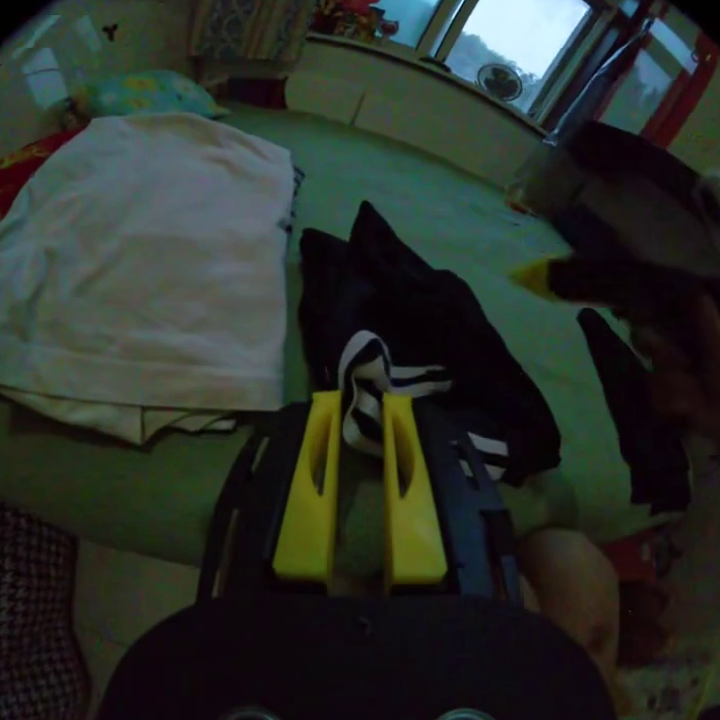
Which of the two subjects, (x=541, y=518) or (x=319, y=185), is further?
(x=319, y=185)

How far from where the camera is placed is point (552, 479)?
35.5 cm

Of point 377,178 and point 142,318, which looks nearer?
point 142,318

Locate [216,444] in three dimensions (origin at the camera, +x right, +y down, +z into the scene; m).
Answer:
(-0.153, 0.084, 0.272)

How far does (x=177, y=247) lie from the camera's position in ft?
0.828

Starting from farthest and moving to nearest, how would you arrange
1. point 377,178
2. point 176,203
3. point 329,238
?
point 377,178, point 329,238, point 176,203

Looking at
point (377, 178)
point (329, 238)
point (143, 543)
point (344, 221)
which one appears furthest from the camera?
point (377, 178)

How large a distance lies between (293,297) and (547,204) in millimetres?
2246

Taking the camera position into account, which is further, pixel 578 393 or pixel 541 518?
pixel 578 393

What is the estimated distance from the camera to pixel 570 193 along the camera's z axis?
160.0 centimetres

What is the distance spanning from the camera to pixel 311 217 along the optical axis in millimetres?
543

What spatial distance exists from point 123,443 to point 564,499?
0.603m

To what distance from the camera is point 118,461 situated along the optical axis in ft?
0.728

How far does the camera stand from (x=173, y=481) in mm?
235

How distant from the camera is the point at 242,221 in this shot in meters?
0.310

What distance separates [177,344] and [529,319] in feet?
2.184

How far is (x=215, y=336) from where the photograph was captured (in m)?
0.262

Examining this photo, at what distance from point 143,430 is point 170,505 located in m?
0.081

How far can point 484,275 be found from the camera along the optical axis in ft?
2.101

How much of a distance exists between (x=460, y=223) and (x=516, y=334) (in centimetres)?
46.5

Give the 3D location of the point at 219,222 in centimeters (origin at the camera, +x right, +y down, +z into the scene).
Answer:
(-15.7, -16.2, 29.1)

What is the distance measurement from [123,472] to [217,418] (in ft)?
0.400

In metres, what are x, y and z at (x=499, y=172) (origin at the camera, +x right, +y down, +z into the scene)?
(0.933, -1.348, 1.660)
